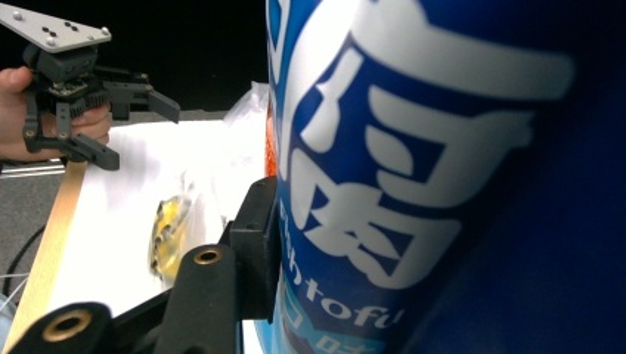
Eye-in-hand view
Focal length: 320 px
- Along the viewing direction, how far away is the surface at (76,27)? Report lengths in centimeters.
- 30.0 centimeters, roughly.
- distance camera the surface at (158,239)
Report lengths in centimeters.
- 29.8 centimeters or so.
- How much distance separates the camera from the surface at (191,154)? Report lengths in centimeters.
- Roughly 43.3 centimeters.
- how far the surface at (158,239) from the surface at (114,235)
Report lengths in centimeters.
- About 8.1 centimeters.
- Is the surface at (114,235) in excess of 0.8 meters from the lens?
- No.
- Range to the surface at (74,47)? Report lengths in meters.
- That's 0.296 meters.
